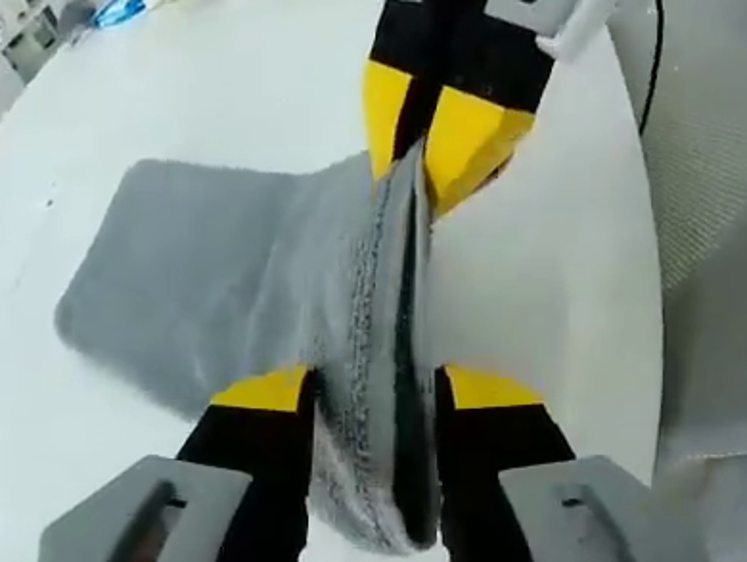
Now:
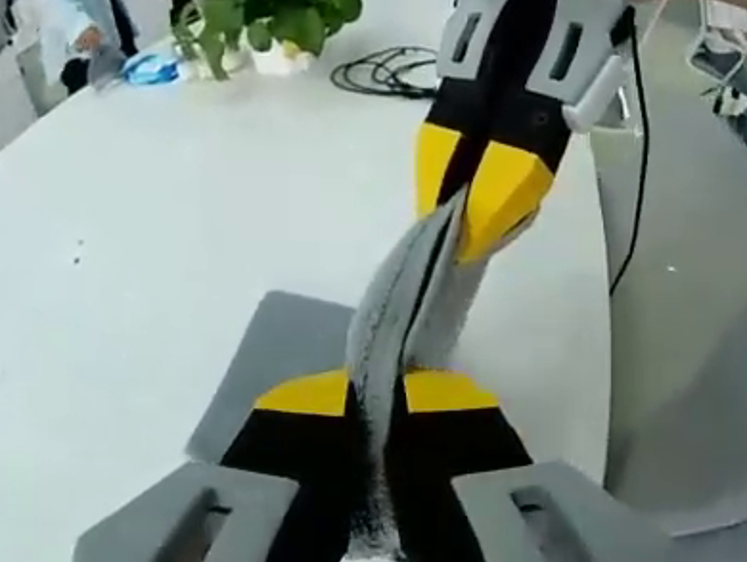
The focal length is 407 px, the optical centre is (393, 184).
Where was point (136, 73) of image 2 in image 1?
[105, 16]
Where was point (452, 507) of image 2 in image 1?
on the gripper
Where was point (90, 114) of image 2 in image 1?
[67, 67]
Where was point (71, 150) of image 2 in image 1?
[50, 108]
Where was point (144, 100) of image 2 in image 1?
[114, 38]
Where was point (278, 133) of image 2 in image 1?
[241, 24]
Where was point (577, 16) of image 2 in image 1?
moved
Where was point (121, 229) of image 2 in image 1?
[90, 160]
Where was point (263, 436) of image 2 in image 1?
on the gripper
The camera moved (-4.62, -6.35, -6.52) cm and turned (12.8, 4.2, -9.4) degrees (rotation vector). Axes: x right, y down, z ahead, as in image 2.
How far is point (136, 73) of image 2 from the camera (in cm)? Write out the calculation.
Same point in image 1: (105, 16)
Lens distortion: too large to triangulate
Depth ≈ 79.7 cm
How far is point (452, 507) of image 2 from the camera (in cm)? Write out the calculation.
Same point in image 1: it moves with the camera, so can't triangulate
Depth ≈ 4.9 cm
